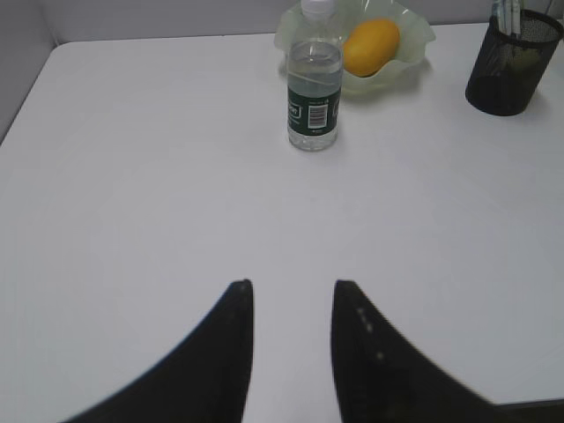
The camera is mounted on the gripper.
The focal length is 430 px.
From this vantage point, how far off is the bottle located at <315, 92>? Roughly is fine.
Along the camera's viewing axis, the bottle located at <315, 92> is 44 centimetres out.
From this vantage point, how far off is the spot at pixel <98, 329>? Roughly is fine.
Along the camera's viewing axis, the spot at pixel <98, 329> is 36 centimetres out.
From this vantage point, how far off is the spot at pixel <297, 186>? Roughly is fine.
Along the camera's viewing axis, the spot at pixel <297, 186> is 47 centimetres out.
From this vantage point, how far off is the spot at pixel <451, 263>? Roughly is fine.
Along the camera's viewing axis, the spot at pixel <451, 263> is 40 centimetres out.
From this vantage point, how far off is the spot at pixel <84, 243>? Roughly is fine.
Along the camera's viewing axis, the spot at pixel <84, 243> is 41 centimetres out.
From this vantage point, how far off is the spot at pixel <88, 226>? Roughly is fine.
Along the camera's viewing axis, the spot at pixel <88, 226> is 43 centimetres out.
